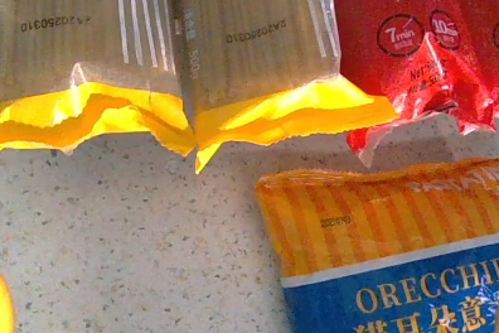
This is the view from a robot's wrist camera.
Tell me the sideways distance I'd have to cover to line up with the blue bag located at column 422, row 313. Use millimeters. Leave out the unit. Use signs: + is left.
-83

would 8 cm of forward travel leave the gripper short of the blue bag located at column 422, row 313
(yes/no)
Yes.

